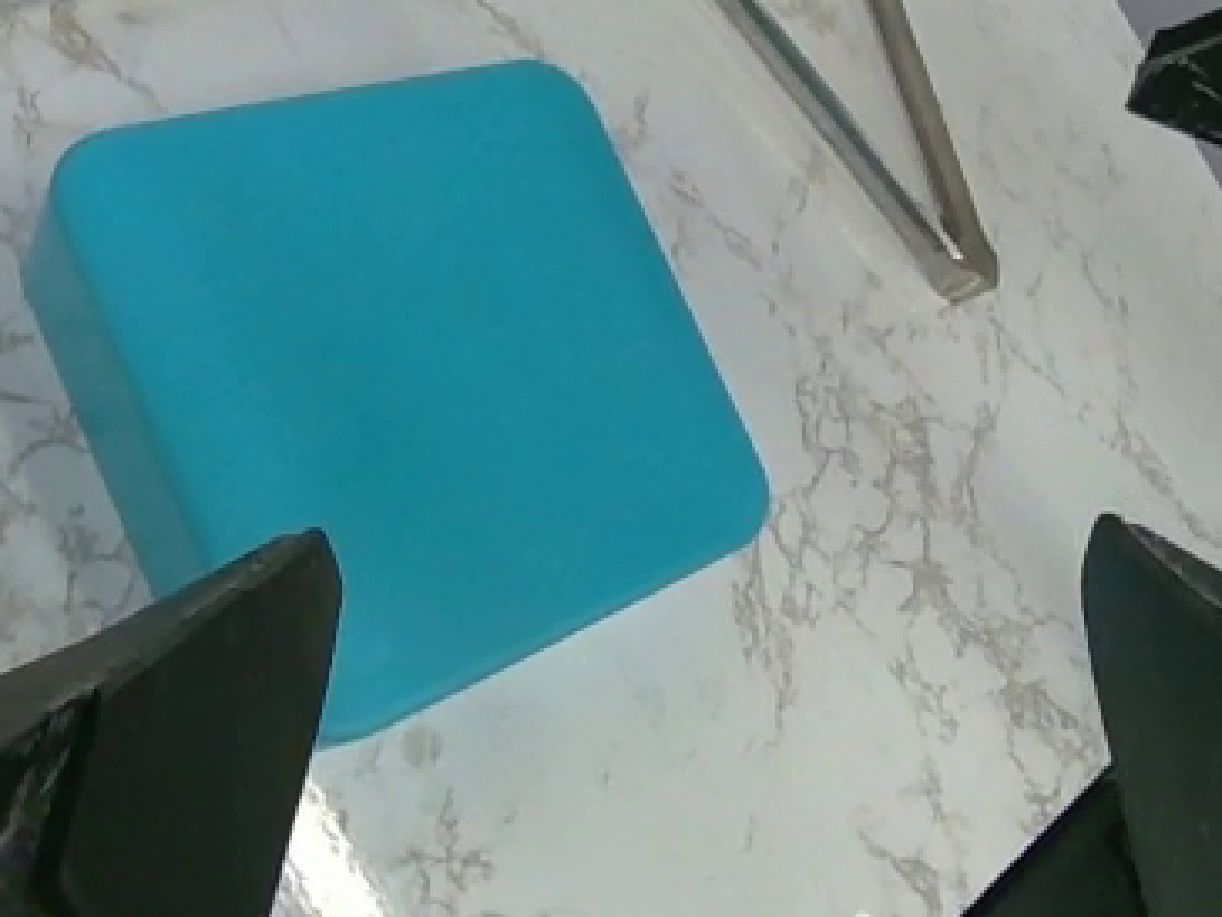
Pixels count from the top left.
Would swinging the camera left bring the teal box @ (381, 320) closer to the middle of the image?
Yes.
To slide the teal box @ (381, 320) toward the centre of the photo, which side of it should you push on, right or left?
Left.
